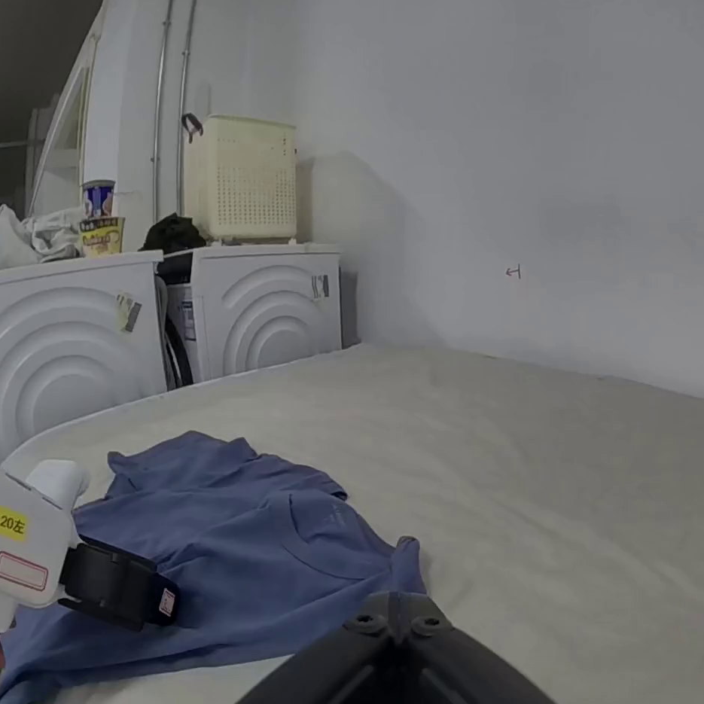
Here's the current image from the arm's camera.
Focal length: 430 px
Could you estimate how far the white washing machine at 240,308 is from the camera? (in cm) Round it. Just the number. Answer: 113
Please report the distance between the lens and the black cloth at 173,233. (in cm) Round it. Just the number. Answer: 118
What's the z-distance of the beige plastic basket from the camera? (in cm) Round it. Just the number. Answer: 127
